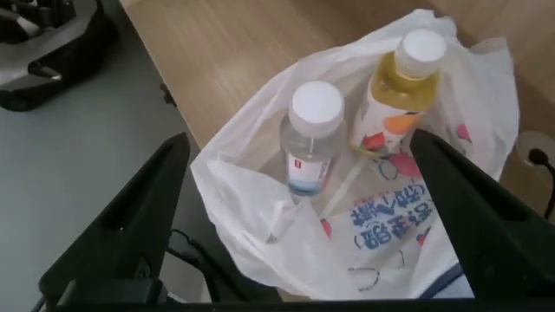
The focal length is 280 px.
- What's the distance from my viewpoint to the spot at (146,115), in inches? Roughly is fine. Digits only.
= 42
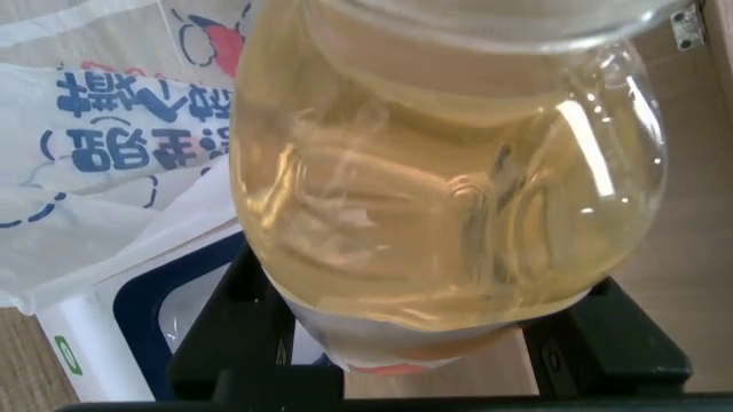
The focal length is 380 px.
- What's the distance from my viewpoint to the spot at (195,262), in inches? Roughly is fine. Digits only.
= 7
